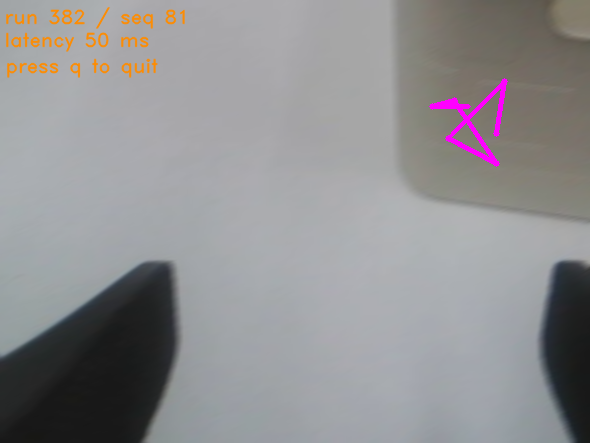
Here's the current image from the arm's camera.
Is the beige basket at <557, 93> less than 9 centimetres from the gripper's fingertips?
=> nope
